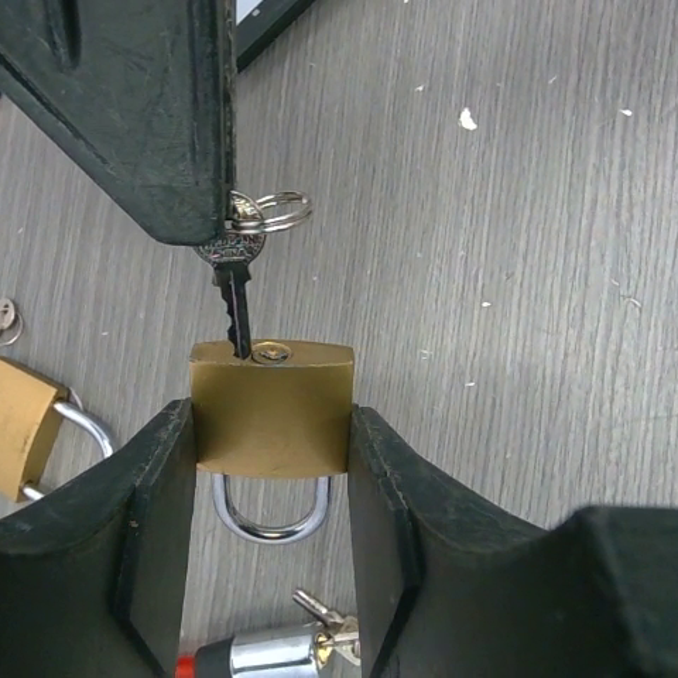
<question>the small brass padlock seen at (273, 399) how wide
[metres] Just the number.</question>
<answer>0.035</answer>
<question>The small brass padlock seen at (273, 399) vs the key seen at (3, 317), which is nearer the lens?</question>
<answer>small brass padlock</answer>
